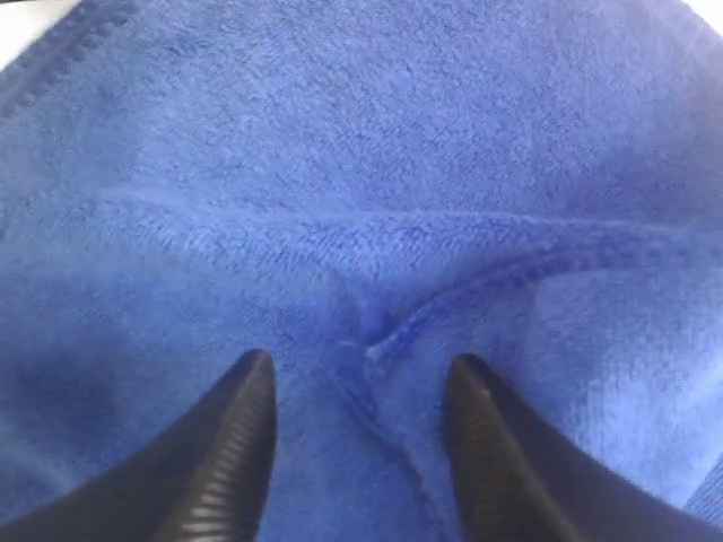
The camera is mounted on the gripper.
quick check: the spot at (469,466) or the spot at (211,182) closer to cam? spot at (469,466)
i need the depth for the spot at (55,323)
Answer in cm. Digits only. 13.7
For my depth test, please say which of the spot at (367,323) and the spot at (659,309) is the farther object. spot at (367,323)
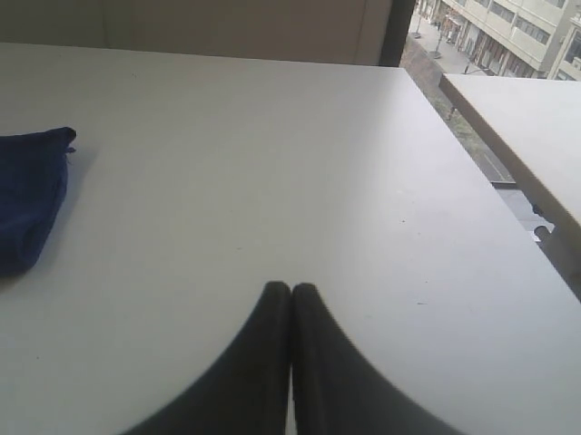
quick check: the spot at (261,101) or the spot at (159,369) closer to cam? spot at (159,369)
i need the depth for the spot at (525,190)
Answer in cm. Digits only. 52.0
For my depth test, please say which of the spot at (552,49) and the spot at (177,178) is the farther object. spot at (552,49)
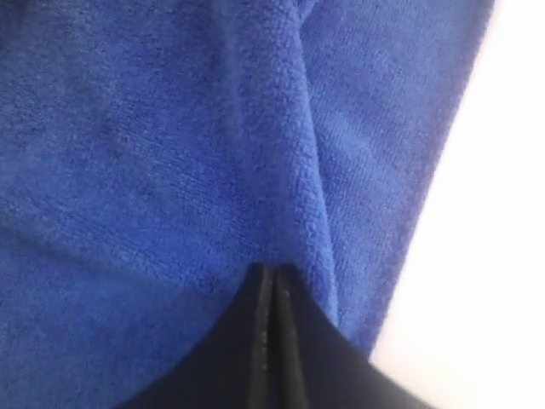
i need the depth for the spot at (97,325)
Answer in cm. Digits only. 11.7
